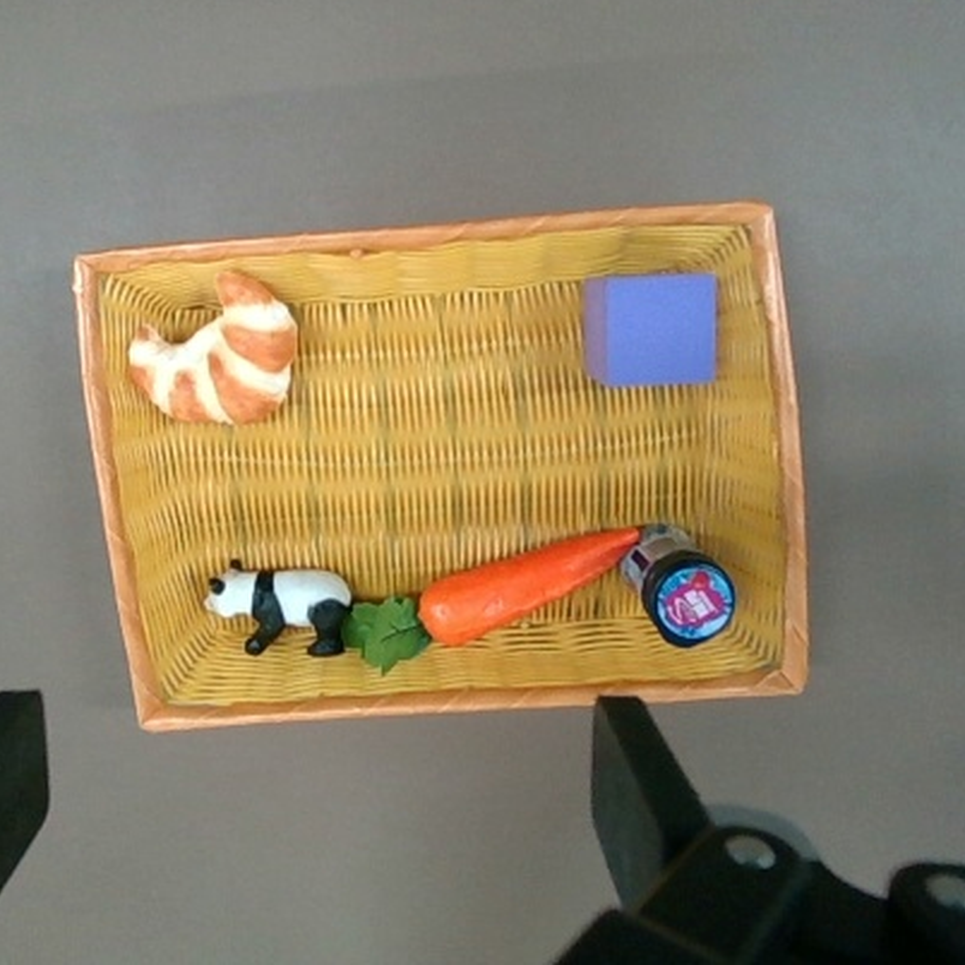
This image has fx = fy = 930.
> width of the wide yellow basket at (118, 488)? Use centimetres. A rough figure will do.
28 cm
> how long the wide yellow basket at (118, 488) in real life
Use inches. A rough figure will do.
16 in
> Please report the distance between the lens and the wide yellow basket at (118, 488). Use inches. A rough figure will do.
22 in
